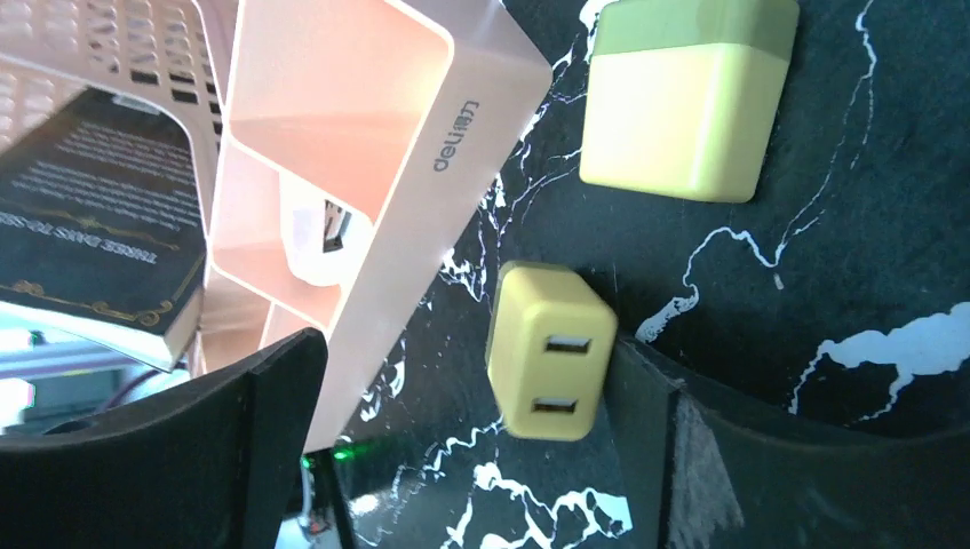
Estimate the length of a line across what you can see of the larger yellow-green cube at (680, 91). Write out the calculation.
Real span: about 4.4 cm
Opposite edges: (589, 78), (778, 105)
Span in pixels = sqrt((778 - 589)^2 + (105 - 78)^2) = 191 px
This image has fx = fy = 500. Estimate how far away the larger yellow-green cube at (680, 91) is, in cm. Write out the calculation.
Distance from the camera = focal length * real span / span in pixels = 500 * 4.4 / 191 = 11.5 cm
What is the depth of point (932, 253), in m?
0.094
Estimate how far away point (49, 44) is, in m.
0.294
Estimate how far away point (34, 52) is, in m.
0.286
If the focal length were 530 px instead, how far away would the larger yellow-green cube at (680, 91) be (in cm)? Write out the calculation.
Distance from the camera = focal length * real span / span in pixels = 530 * 4.4 / 191 = 12.2 cm
